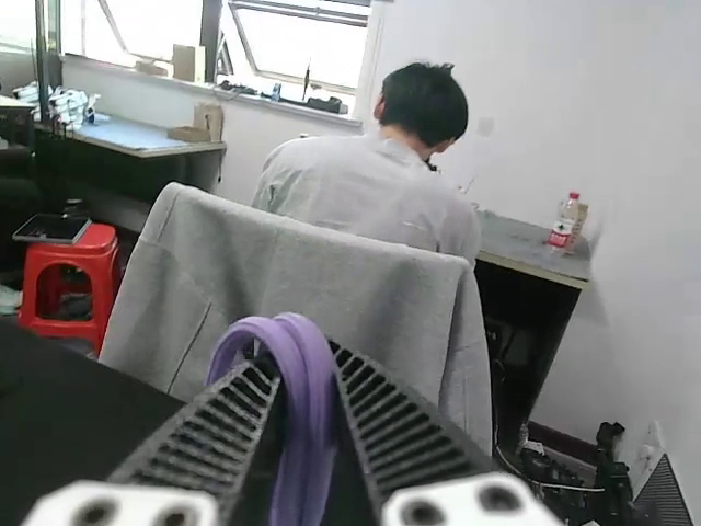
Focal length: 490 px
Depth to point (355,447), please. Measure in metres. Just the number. 0.09
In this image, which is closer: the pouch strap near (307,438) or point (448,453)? point (448,453)
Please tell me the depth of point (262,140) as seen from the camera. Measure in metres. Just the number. 2.52
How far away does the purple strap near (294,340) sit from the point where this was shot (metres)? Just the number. 0.12
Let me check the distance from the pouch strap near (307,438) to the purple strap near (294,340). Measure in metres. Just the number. 0.02
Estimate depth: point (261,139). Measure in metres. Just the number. 2.52
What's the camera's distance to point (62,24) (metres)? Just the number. 2.70
